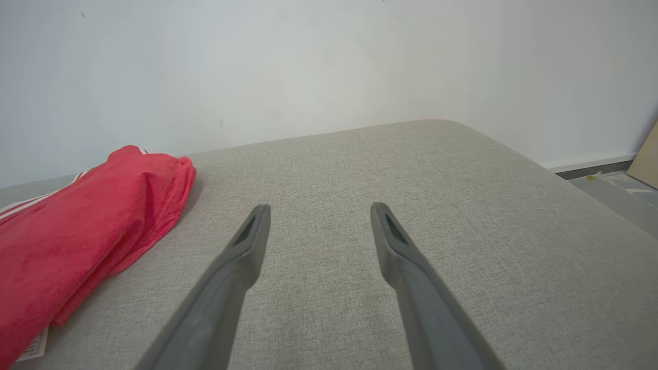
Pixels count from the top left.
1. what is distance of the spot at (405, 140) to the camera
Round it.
39 cm
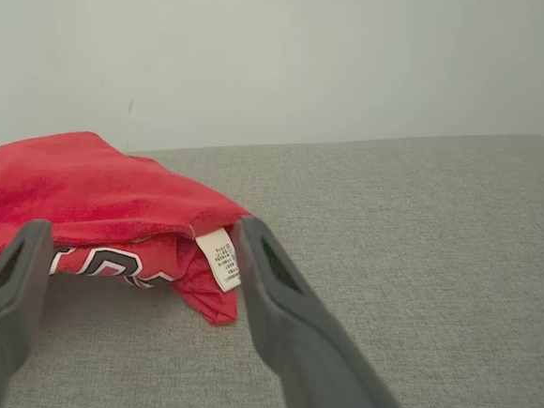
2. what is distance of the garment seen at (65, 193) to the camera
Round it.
23 cm
